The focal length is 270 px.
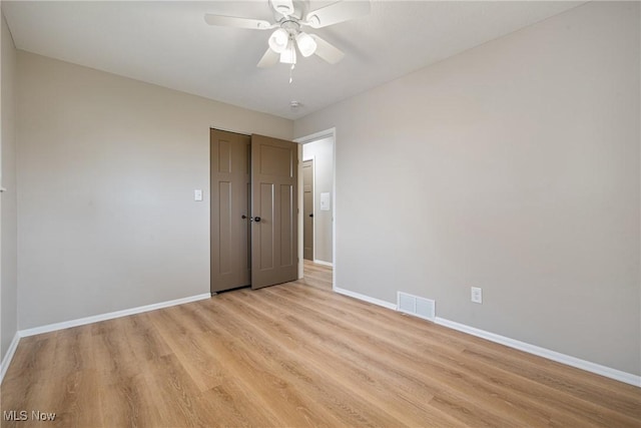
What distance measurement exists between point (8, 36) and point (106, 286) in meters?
2.12

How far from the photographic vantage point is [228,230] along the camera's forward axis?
3.54 meters

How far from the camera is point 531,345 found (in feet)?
6.58

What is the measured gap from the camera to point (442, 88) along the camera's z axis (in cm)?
249

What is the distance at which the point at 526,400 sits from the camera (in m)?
1.52

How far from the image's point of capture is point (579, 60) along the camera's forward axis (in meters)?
1.81

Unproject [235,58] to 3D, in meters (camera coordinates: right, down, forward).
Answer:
(-0.75, -1.38, 2.41)

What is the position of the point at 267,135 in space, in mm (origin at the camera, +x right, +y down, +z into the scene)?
(-755, -1122, 3893)

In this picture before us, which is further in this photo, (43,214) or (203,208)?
(203,208)

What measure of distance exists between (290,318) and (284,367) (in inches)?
32.2

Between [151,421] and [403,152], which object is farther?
[403,152]

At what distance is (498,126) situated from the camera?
2.16 meters

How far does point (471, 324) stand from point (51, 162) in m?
3.91

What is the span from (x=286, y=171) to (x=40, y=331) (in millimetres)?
2988

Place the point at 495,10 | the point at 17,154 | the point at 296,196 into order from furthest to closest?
the point at 296,196 > the point at 17,154 > the point at 495,10

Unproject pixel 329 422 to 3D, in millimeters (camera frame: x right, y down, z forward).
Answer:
(43, 1048, 1364)

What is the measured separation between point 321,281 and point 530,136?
3.01 metres

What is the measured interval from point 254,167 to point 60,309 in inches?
93.2

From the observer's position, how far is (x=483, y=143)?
2242 millimetres

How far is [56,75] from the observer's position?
2.41m

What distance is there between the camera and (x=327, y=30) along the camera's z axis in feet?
6.75

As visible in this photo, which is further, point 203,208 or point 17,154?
point 203,208

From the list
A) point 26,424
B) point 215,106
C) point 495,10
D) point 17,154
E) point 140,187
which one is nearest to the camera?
point 26,424
